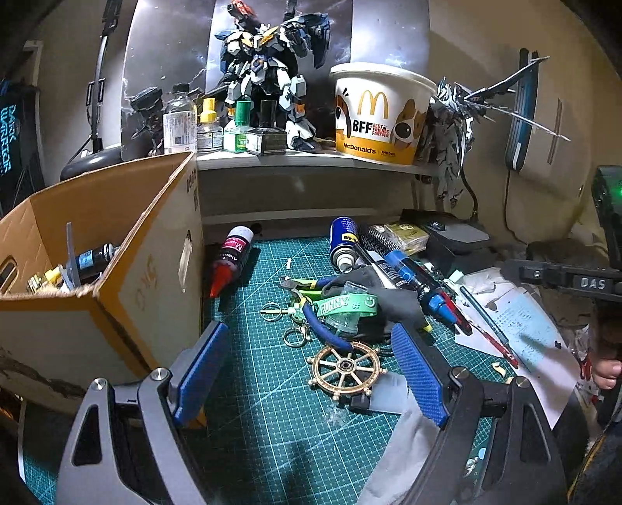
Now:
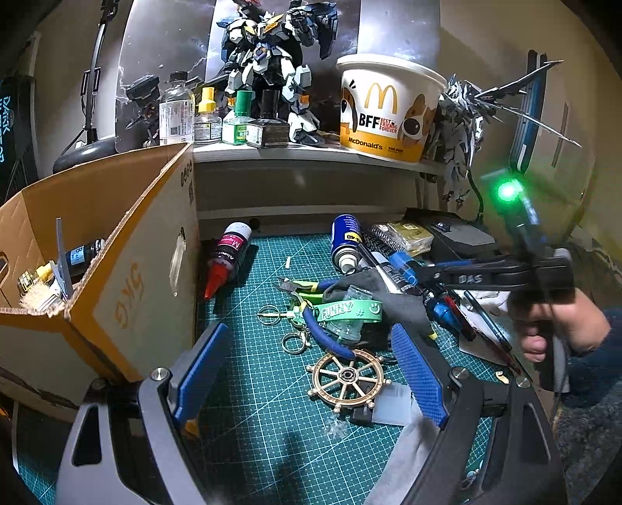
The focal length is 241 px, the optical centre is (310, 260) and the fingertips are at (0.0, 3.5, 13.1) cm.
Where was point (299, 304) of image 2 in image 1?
[299, 301]
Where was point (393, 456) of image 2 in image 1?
[391, 442]
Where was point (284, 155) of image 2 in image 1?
[283, 162]
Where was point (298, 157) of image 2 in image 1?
[296, 163]
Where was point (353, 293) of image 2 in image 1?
[349, 288]
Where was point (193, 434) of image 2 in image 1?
[201, 423]
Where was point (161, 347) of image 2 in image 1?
[174, 336]
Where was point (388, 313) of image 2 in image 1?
[382, 306]
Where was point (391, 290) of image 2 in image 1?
[386, 285]
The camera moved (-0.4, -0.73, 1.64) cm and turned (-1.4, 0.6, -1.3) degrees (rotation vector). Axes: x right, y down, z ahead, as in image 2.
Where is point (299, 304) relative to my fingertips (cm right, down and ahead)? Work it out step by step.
Match in image 1: (299, 301)
Lens distortion: small
Without the rotation = (299, 301) rotated by (1.4, -0.6, 1.3) degrees = (296, 295)
Disparity in y = 295 - 304 = -9 px, too small to triangulate
Estimated depth ≈ 23.5 cm
Right of the camera = (x - centre x) × depth / focal length = (299 - 310) × 23.5 / 241 = -1.1 cm
Down from the camera = (y - centre y) × depth / focal length = (304 - 260) × 23.5 / 241 = 4.3 cm
Offset = (right, down, depth) - fingertips = (-1.1, 4.3, 23.5) - (0.0, 3.5, 13.1) = (-1.1, 0.8, 10.4) cm
Between the fingers? no
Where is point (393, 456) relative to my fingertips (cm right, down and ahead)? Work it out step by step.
Match in image 1: (391, 442)
Lens distortion: too large to triangulate
Estimated depth ≈ 12.9 cm
Right of the camera ≈ 6.3 cm
Down from the camera ≈ 14.8 cm
Offset = (right, down, depth) - fingertips = (6.3, 14.8, 12.9) - (0.0, 3.5, 13.1) = (6.3, 11.3, -0.2) cm
Between the fingers? no
